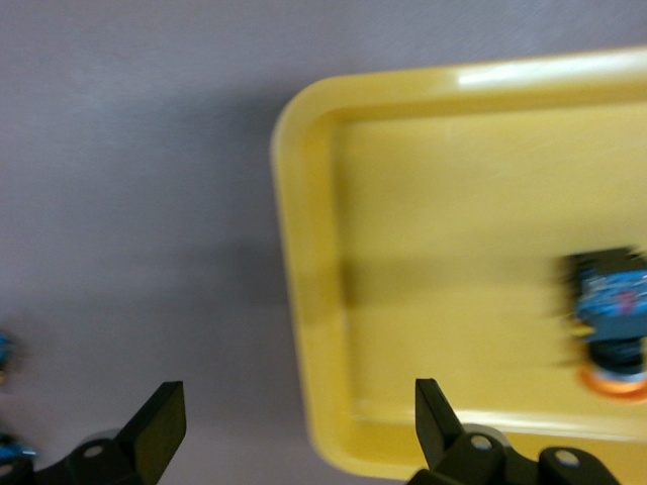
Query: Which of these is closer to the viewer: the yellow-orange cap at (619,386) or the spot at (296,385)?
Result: The yellow-orange cap at (619,386)
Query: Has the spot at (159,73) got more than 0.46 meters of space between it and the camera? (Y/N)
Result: N
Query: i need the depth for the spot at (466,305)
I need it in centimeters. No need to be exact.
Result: Roughly 24 centimeters
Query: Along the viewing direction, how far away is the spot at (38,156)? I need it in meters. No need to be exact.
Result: Roughly 0.26 meters
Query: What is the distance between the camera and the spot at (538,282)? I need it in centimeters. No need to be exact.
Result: Roughly 23 centimeters
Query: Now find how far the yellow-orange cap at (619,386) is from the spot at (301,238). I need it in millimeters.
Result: Roughly 193 millimeters
